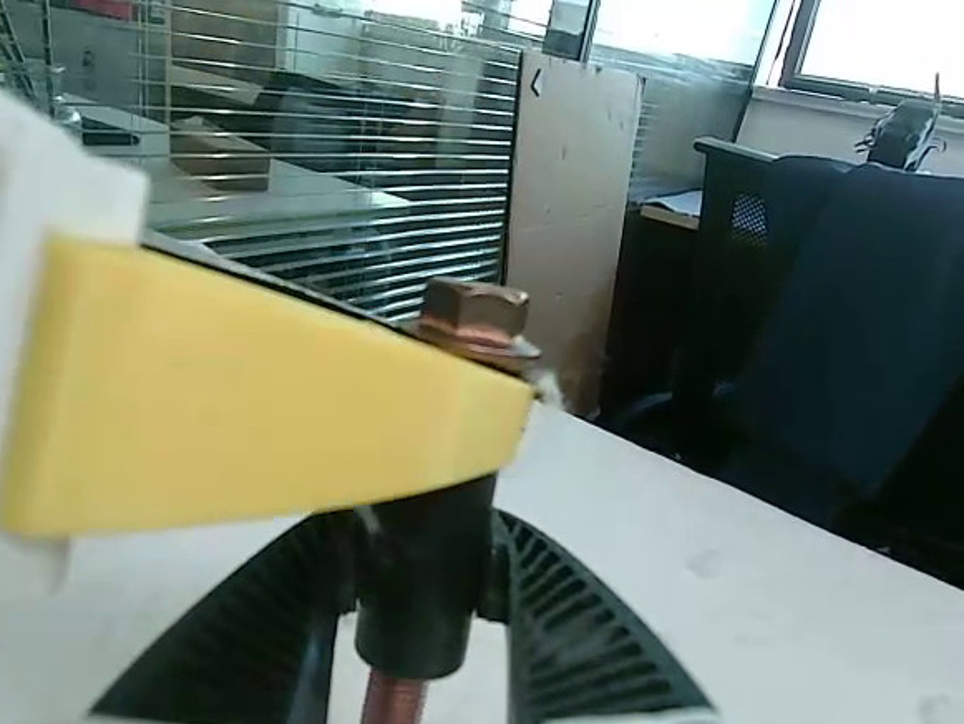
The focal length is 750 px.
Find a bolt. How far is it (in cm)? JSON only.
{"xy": [394, 701], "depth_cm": 12.6}
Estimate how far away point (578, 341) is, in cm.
139.6
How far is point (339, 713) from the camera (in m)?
0.269
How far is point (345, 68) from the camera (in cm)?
88.8
